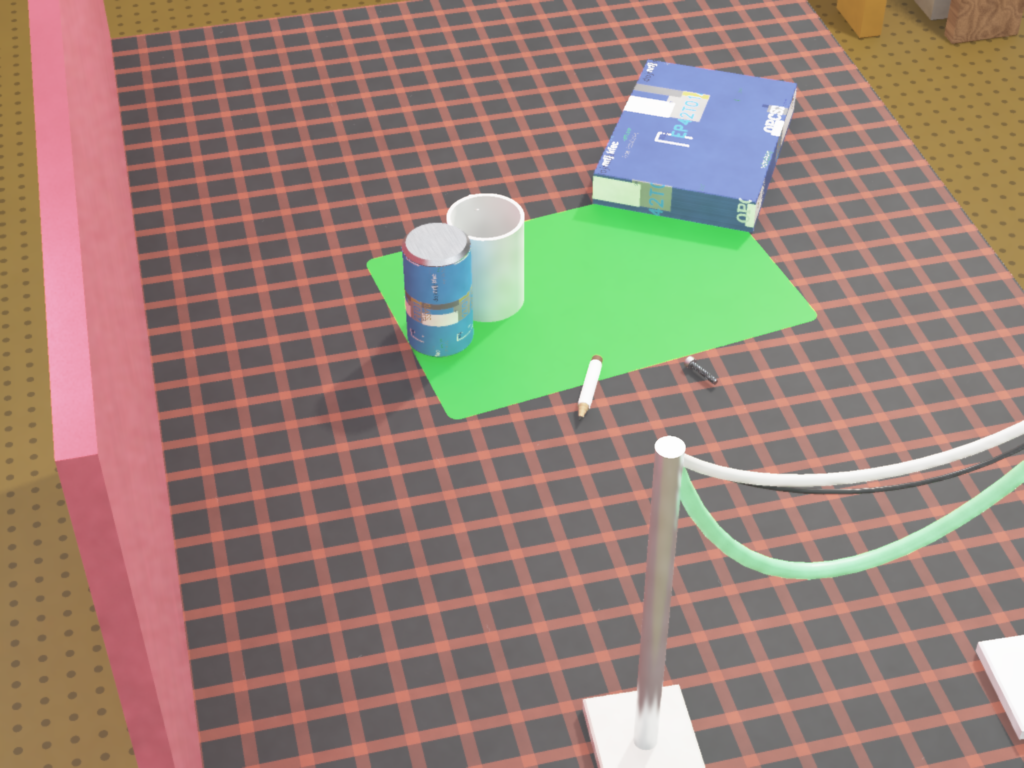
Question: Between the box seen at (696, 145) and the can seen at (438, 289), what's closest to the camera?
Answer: the can

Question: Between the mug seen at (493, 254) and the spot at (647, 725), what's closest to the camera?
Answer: the spot at (647, 725)

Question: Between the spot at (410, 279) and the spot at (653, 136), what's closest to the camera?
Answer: the spot at (410, 279)

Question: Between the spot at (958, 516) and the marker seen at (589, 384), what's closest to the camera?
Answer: the spot at (958, 516)

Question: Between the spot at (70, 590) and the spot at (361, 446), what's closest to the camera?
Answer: the spot at (361, 446)

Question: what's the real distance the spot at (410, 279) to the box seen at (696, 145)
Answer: 1.4 feet

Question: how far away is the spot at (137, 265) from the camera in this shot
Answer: 5.6 feet

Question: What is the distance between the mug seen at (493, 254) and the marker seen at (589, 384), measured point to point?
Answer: 0.5 feet

